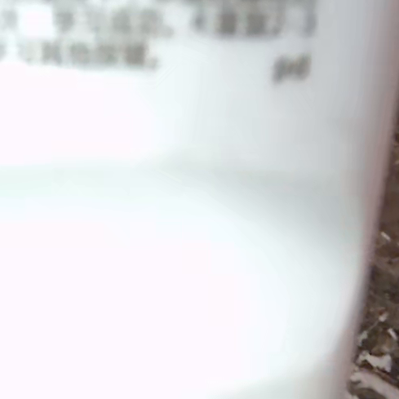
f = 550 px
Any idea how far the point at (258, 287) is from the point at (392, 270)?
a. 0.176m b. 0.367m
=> a. 0.176m
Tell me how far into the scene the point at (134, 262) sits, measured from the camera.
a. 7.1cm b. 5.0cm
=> b. 5.0cm
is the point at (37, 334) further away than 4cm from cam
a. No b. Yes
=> b. Yes
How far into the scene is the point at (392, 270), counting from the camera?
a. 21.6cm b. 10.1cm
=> a. 21.6cm
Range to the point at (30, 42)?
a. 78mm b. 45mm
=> b. 45mm
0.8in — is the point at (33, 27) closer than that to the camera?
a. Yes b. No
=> b. No
